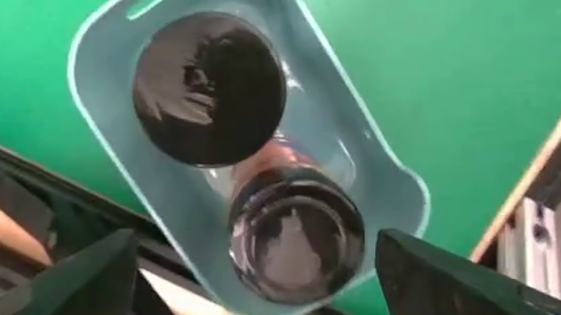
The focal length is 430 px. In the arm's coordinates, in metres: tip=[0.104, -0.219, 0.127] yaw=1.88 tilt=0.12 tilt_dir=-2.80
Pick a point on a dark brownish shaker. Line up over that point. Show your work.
Dark brownish shaker: at (297, 220)
Going straight down, the gripper lands at: (251, 209)
Gap right in the image ~ 0.015 m
Gap up in the image ~ -0.004 m
Image right, in the arm's axes = (cos(yaw), sin(yaw)) = (cos(1.88), sin(1.88)) = (-0.304, 0.953)
Image up, in the arm's axes = (-sin(yaw), cos(yaw)) = (-0.953, -0.304)
Move = gap right * image right + gap up * image up = 0.015 * (-0.304, 0.953) + (-0.004) * (-0.953, -0.304) = (-0.001, 0.016) m
New position = tip + move = (0.104, -0.219) + (-0.001, 0.016) = (0.103, -0.203) m
Length of the move = sqrt((-0.001)**2 + 0.016**2) = 0.016 m
Lined up before moving (within 0.02 m)? 0.016 < 0.02, so yes
